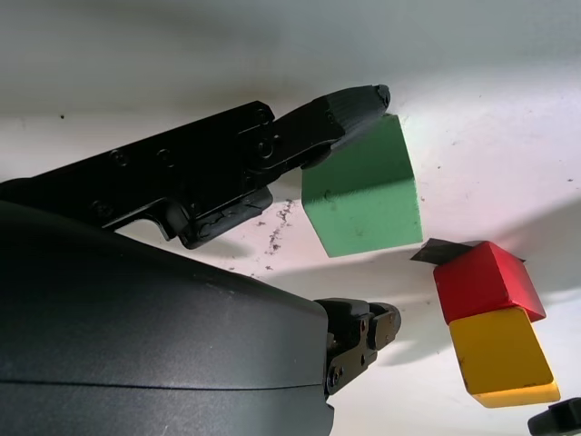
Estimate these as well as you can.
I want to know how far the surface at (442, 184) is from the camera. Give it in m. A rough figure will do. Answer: That's 0.21 metres.
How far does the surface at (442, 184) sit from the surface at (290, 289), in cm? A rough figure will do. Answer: Looks like 16 centimetres.
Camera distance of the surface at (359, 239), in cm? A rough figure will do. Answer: The camera is 17 centimetres from the surface at (359, 239).
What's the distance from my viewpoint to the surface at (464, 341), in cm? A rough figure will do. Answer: It's 23 centimetres away.
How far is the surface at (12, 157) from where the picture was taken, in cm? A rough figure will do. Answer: Around 20 centimetres.
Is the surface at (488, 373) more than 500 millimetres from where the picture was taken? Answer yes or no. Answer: No.
